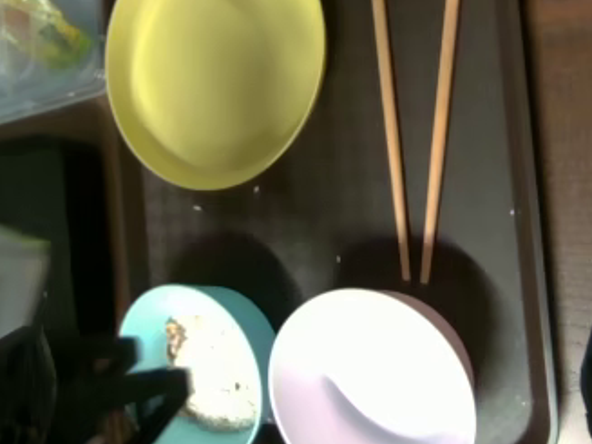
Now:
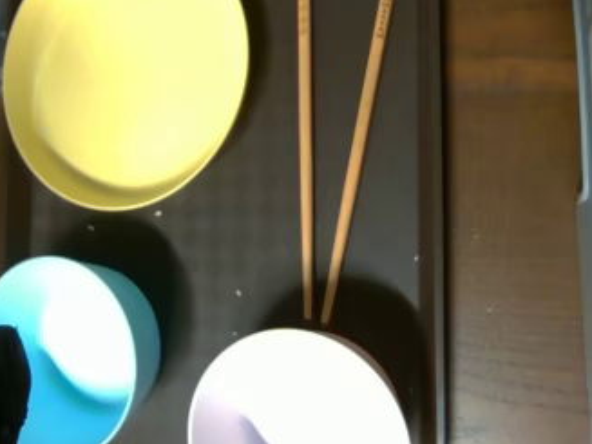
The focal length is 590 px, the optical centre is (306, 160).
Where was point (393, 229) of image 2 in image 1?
[485, 185]
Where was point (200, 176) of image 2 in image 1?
[290, 149]
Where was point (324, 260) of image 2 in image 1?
[418, 220]
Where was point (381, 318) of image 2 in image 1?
[480, 275]
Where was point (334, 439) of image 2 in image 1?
[442, 396]
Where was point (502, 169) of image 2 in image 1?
out of view
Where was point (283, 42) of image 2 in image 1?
[357, 9]
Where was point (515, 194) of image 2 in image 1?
out of view
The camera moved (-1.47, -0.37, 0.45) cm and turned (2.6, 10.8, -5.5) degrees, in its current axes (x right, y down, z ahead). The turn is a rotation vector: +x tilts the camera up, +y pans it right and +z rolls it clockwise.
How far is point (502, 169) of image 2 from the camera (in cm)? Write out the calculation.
Match in image 1: out of view, so can't triangulate
Depth ≈ 31.9 cm
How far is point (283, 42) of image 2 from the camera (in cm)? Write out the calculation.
Match in image 1: (357, 9)
Lens distortion: small
With the camera's turn undone = (357, 9) rotated by (-2.6, -10.8, 5.5) degrees = (259, 38)
Shift in x = 259 − 283 = -24 px
Pixels from centre = 259 − 306 = -47 px
Depth = (focal length × move right − pixels from centre × move ahead) / shift = (590 × (-1.47) − (-47) × 0.45) / (-24) = (-867.3 − (-21.15)) / (-24) = -846.15 / (-24) = 35.3 cm
